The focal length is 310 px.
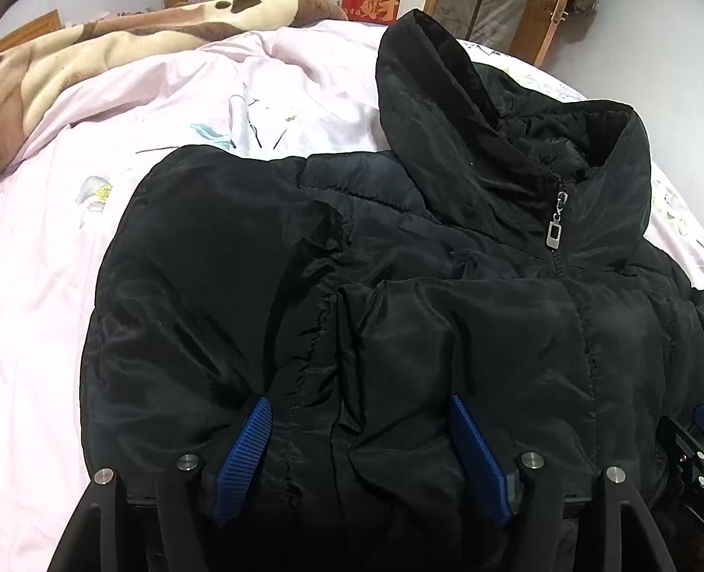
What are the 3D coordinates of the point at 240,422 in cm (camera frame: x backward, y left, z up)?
(-8.2, 3.3, -3.9)

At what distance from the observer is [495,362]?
104 mm

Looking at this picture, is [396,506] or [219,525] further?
[396,506]

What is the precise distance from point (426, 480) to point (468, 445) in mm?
17

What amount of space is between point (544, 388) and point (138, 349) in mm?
148

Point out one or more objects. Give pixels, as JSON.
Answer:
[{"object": "black padded jacket", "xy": [415, 276]}]

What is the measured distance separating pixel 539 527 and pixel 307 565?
6.4 centimetres

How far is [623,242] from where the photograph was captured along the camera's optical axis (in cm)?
17.6

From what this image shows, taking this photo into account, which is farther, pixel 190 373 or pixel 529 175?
pixel 529 175

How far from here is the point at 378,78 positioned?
23.6 cm

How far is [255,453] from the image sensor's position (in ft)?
0.26

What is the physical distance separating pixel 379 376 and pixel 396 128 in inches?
7.09

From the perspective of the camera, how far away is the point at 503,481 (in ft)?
0.18

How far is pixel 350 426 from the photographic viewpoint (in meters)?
0.10

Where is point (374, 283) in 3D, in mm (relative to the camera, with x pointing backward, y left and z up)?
(-129, -9, 1)

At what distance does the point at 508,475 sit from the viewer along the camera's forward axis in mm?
57

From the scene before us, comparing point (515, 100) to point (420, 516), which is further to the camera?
point (515, 100)

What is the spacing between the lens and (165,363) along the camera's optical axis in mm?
91
